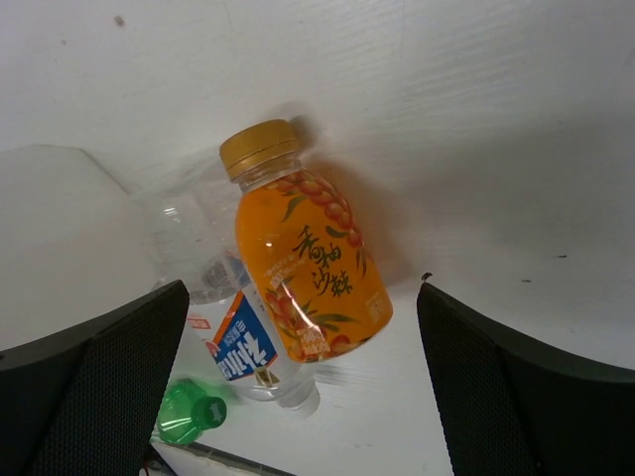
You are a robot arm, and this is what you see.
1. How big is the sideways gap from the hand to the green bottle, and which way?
left by 0.125 m
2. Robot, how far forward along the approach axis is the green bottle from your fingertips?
approx. 0.036 m
